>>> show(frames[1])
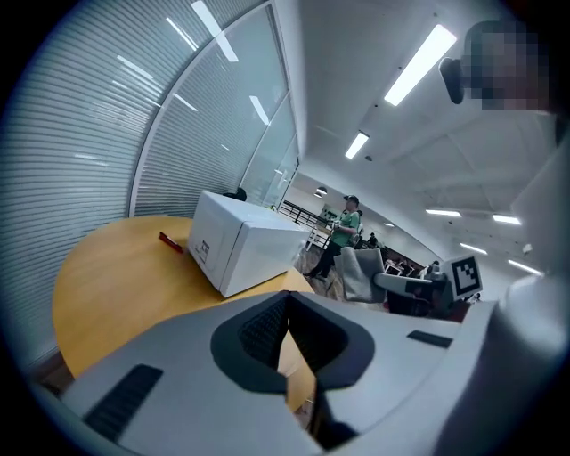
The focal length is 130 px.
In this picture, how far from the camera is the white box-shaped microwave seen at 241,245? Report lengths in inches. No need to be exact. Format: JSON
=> {"estimate_in": 13}
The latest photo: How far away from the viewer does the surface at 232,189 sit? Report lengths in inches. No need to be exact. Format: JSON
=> {"estimate_in": 55}
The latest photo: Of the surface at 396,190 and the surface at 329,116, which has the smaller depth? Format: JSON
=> {"estimate": "surface at 329,116"}
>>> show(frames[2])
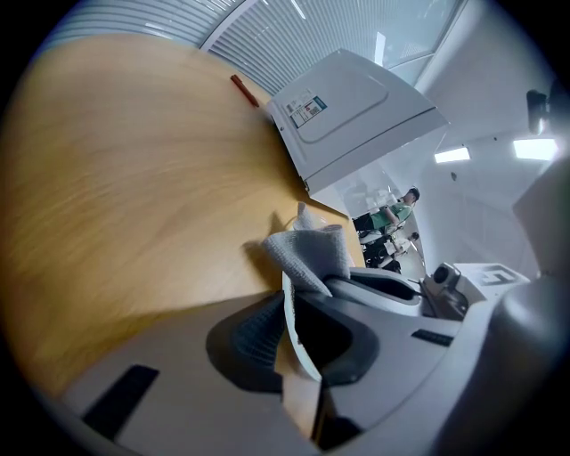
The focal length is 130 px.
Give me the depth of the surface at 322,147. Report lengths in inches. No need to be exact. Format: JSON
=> {"estimate_in": 7}
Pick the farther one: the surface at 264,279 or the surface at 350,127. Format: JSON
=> {"estimate": "surface at 350,127"}
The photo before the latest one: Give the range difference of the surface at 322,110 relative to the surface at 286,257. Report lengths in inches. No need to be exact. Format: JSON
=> {"estimate_in": 70}
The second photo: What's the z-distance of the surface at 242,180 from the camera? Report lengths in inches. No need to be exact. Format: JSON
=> {"estimate_in": 6}
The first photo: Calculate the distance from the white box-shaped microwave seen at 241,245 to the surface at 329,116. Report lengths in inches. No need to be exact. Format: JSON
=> {"estimate_in": 140}
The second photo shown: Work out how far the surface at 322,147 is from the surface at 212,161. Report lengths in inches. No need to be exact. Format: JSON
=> {"estimate_in": 6}
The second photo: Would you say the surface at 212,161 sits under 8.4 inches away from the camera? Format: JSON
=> {"estimate": true}
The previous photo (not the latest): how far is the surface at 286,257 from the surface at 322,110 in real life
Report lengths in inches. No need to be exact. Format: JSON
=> {"estimate_in": 133}
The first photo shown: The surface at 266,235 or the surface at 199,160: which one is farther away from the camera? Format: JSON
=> {"estimate": "surface at 199,160"}
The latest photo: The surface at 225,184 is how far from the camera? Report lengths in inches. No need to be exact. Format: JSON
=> {"estimate_in": 5}
